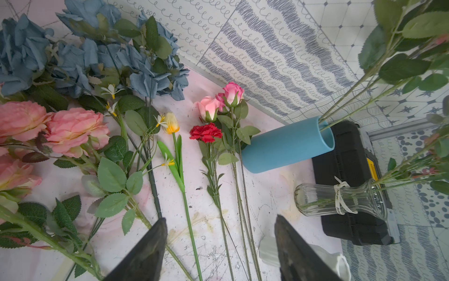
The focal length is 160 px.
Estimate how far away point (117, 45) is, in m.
0.292
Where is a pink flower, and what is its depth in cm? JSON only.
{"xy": [208, 106], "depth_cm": 37.9}
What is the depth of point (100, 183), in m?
0.227
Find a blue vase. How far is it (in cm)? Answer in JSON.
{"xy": [297, 142], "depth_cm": 33.1}
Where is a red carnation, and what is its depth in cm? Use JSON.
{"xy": [203, 133], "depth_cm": 33.3}
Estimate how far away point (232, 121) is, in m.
0.393
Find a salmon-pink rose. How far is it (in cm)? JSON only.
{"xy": [74, 125], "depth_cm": 20.5}
